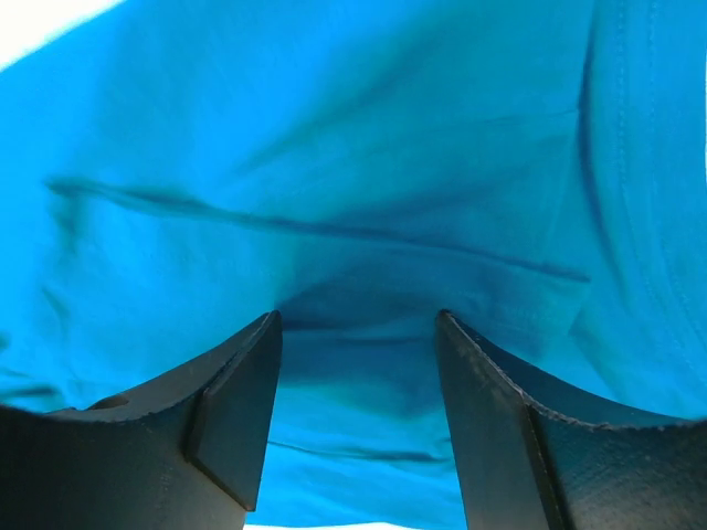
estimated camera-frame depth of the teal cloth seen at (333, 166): 0.13 m
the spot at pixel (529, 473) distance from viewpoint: 0.07 m
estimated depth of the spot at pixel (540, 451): 0.06 m
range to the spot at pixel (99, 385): 0.18 m
